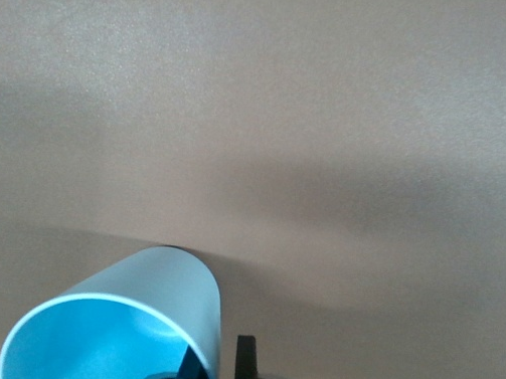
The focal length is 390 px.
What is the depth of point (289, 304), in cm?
21.3
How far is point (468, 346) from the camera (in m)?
0.22
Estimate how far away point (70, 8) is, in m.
0.18
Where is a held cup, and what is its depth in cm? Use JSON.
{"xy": [124, 332], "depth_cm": 20.4}
